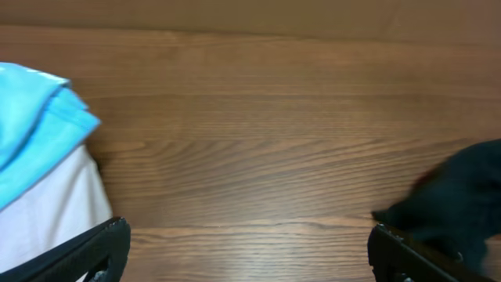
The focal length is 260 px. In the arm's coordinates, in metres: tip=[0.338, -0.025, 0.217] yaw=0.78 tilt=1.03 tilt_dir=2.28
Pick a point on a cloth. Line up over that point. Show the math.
Cloth: pixel (61, 207)
Where the gripper would land: (226, 279)
Offset right in the picture: about -0.156 m
Offset up in the picture: about 0.049 m
Picture right, in the arm's axes = (cos(yaw), sin(yaw)) = (cos(0.78), sin(0.78)) = (0.711, 0.703)
Picture up, in the arm's axes = (-sin(yaw), cos(yaw)) = (-0.703, 0.711)
Move = offset right * picture right + offset up * picture up = -0.156 * (0.711, 0.703) + 0.049 * (-0.703, 0.711) = (-0.145, -0.075) m
New position = tip + move = (0.338, -0.025) + (-0.145, -0.075) = (0.193, -0.100) m
Distance to move = sqrt((-0.145)^2 + (-0.075)^2) = 0.163 m
Lined up before the move (within 0.02 m)? 0.163 >= 0.02, so no
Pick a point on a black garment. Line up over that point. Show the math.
Black garment: pixel (448, 214)
Where the gripper would land: (226, 279)
Offset right in the picture: about 0.289 m
Offset up in the picture: about 0.078 m
Picture right, in the arm's axes = (cos(yaw), sin(yaw)) = (cos(0.78), sin(0.78)) = (0.711, 0.703)
Picture up, in the arm's axes = (-sin(yaw), cos(yaw)) = (-0.703, 0.711)
Move = offset right * picture right + offset up * picture up = 0.289 * (0.711, 0.703) + 0.078 * (-0.703, 0.711) = (0.151, 0.259) m
New position = tip + move = (0.338, -0.025) + (0.151, 0.259) = (0.489, 0.234) m
Distance to move = sqrt(0.151^2 + 0.259^2) = 0.300 m
Lined up before the move (within 0.02 m)? 0.300 >= 0.02, so no
